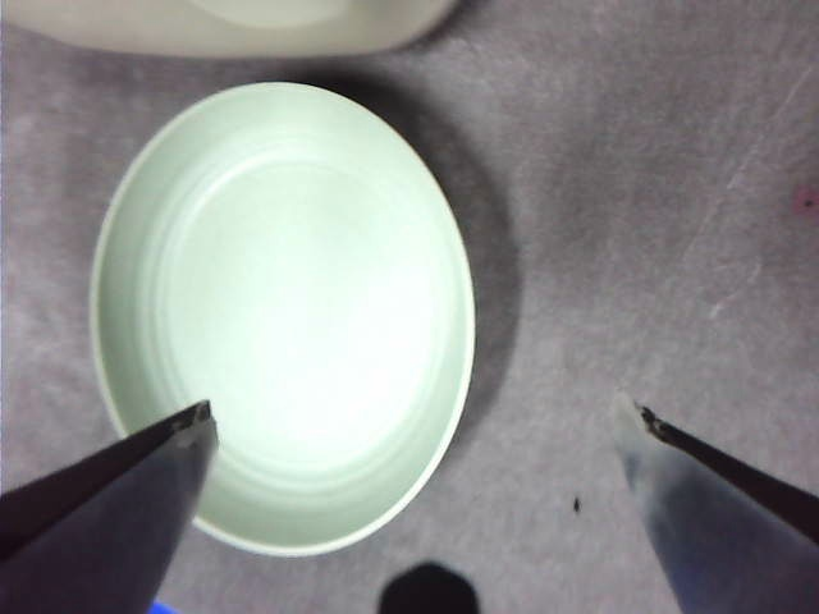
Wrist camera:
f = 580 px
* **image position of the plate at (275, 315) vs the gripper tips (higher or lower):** Higher.
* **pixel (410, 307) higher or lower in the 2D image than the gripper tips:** Higher.
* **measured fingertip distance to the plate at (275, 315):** 15 cm.
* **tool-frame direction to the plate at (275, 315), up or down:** Down.
